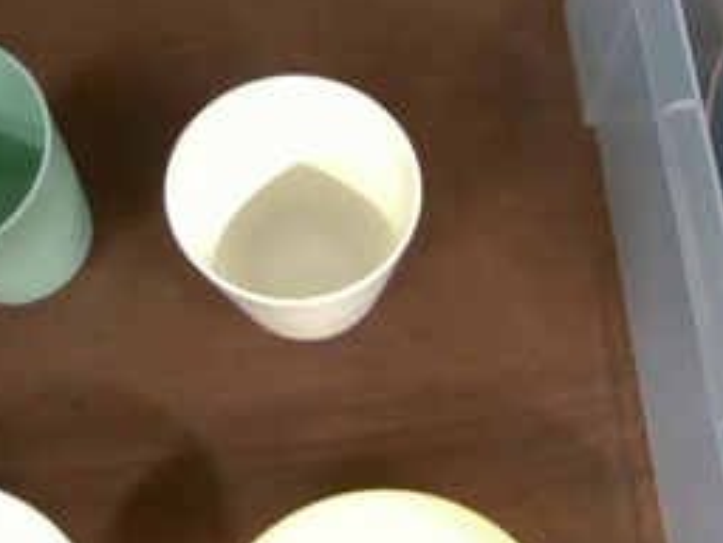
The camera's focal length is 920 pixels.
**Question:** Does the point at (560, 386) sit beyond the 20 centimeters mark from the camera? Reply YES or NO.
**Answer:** YES.

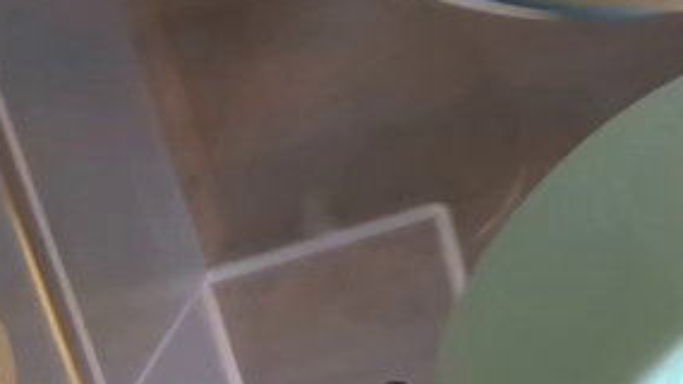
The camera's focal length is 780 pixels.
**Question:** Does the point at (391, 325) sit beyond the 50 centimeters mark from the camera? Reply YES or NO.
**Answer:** NO.

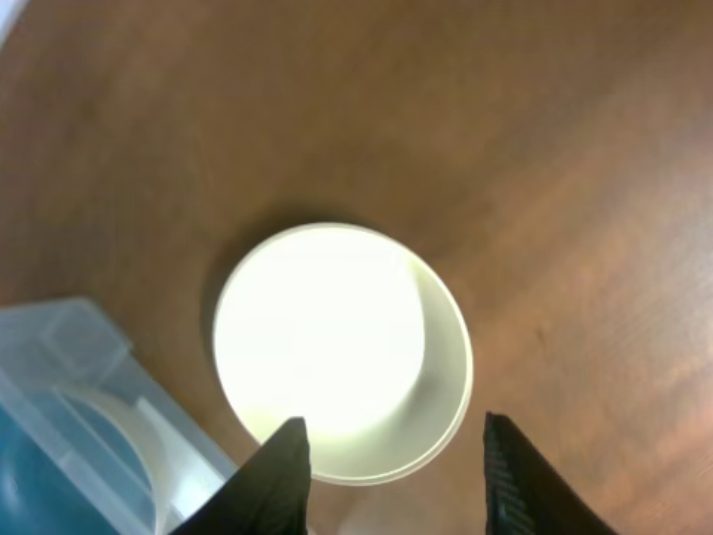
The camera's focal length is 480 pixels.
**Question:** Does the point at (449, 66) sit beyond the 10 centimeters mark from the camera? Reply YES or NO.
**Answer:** YES.

